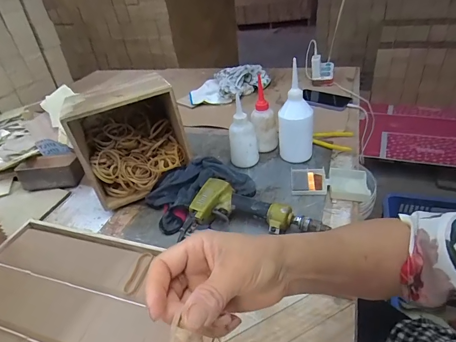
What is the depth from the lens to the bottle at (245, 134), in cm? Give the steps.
Edges: (237, 92), (243, 168)
True span across the line of sight ≈ 16.5 cm
Span in the image = √((243 - 237)² + (168 - 92)²) = 76 px
Focal length ≈ 310 px
Depth = focal length × true span / span in the image = 310 × 16.5 / 76 = 67.3 cm
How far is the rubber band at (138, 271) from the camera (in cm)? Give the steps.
Edges: (149, 252), (127, 295)
True span across the line of sight ≈ 7.5 cm
Span in the image = √((149 - 127)² + (295 - 252)²) = 48 px
Depth = focal length × true span / span in the image = 310 × 7.5 / 48 = 48.4 cm
